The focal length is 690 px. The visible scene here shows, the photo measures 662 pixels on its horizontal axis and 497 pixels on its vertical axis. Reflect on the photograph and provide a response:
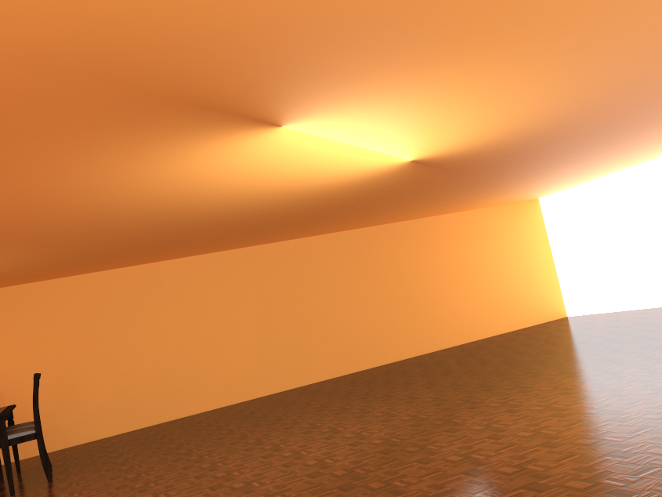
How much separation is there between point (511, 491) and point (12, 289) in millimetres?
6047

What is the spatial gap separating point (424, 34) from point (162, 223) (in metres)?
3.35

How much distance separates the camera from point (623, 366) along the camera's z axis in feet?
15.5

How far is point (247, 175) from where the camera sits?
14.1 ft

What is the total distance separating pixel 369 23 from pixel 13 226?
3.00 meters

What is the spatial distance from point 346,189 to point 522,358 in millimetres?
2310

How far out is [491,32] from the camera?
265cm

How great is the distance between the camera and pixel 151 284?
25.2 ft

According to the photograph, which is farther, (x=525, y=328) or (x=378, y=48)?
(x=525, y=328)

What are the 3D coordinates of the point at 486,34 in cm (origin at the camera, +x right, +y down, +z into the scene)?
(60, -83, 266)

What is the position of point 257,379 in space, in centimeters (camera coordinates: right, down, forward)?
(-83, 149, 796)

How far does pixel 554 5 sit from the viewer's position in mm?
2505

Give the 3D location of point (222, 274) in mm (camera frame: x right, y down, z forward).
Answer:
(-1237, 299, 8009)

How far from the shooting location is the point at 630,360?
490 cm

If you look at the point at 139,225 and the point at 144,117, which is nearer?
the point at 144,117

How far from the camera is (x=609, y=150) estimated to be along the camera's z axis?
21.3 ft

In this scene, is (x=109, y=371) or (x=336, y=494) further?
(x=109, y=371)

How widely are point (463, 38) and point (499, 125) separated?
182 cm

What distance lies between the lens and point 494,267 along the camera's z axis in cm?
939

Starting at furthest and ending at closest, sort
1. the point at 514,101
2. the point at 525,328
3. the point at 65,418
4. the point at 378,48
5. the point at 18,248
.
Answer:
the point at 525,328 → the point at 65,418 → the point at 18,248 → the point at 514,101 → the point at 378,48

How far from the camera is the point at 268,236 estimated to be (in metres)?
7.56

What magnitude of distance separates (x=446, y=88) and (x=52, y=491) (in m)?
3.76

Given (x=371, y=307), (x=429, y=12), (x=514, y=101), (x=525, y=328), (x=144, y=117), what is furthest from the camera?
(x=525, y=328)
